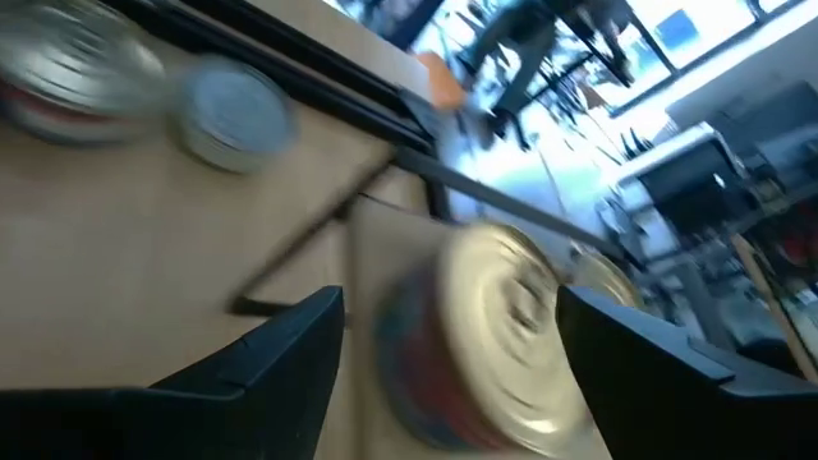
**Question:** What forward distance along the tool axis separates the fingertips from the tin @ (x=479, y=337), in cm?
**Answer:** Approximately 2.2 centimetres

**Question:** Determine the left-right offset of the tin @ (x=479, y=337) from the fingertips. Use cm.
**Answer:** 1.1 centimetres to the right

